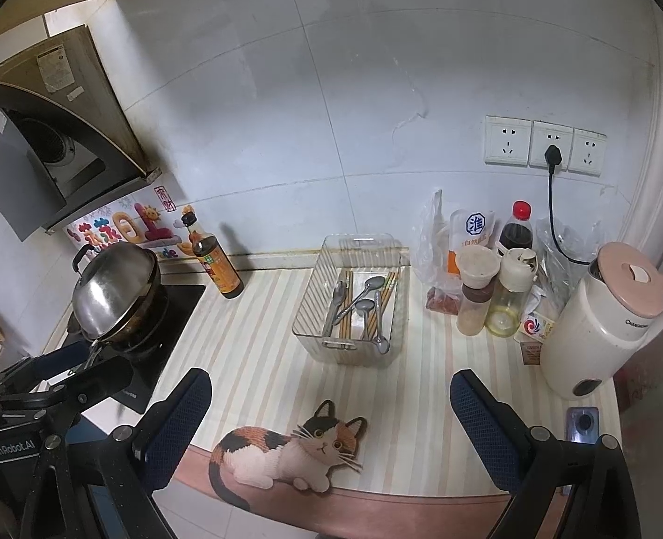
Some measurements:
Would you say the cat-shaped mat at (286, 453) lies more than 30 inches from where the camera is? Reply YES or NO.
NO
Which is farther from the spot the photo was taken from, the surface at (173, 268) or the surface at (202, 326)?
the surface at (173, 268)
How far away does the surface at (548, 225) sit from the point where this was shot? [inches]
17.9 inches
I'd like to know which is nearer the camera: the surface at (506, 461) or the surface at (515, 204).
the surface at (506, 461)
What's the camera's distance to the surface at (173, 86)? [inches]
16.6 inches
Depth estimate for the surface at (456, 66), please. [inches]
13.1 inches
How far apart are the cat-shaped mat at (286, 453) and the surface at (548, 225) in real space, point to point? [inches]
25.8 inches
